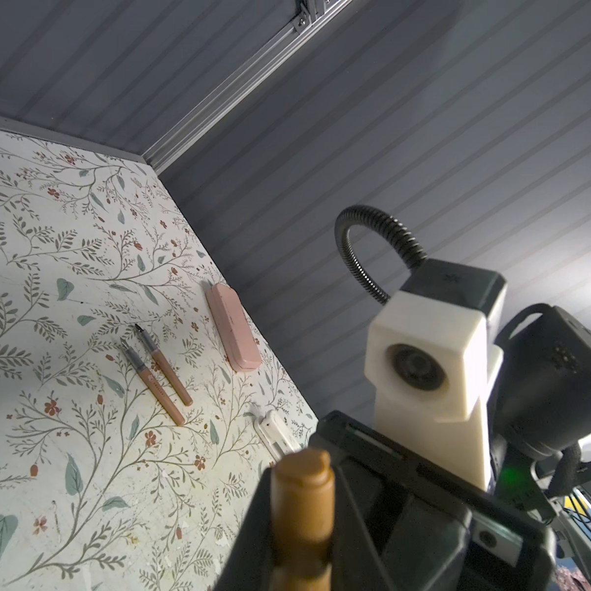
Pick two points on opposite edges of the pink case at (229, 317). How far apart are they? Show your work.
Real size ≈ 16.8 cm
Edge pixels: (216, 283), (250, 371)
Size in the image = √((250 − 216)² + (371 − 283)²) = 94 px
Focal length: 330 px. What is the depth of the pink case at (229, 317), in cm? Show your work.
Depth = focal length × real size / size in the image = 330 × 16.8 / 94 = 59.0 cm
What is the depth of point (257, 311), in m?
0.814
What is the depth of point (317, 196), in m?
0.738
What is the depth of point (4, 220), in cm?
34.5
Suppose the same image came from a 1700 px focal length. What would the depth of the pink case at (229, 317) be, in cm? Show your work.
Depth = focal length × real size / size in the image = 1700 × 16.8 / 94 = 303.8 cm
